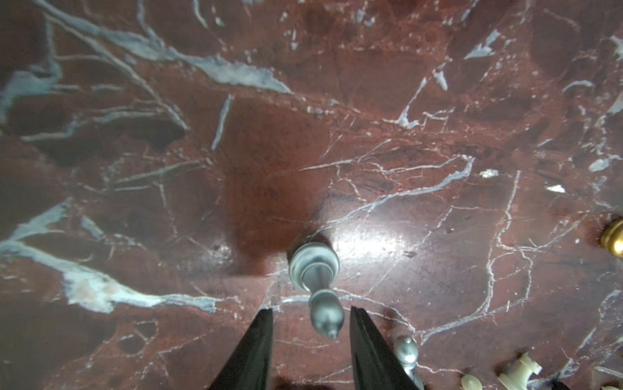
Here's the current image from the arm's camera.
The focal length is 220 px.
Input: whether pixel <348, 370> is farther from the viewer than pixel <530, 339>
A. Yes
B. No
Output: B
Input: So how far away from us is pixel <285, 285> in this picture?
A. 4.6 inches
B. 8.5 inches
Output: A
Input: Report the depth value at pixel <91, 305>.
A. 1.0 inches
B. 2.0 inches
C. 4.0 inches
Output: C
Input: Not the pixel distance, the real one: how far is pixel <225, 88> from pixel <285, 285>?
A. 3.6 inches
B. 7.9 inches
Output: A
